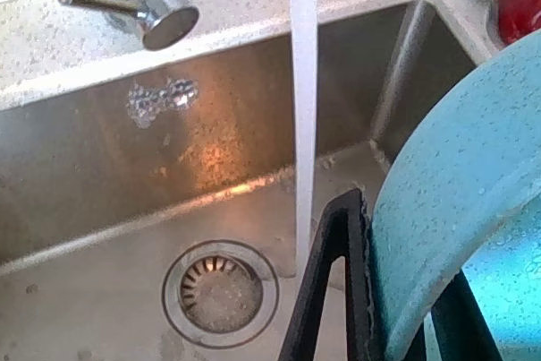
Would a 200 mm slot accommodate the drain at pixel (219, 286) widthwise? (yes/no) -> yes
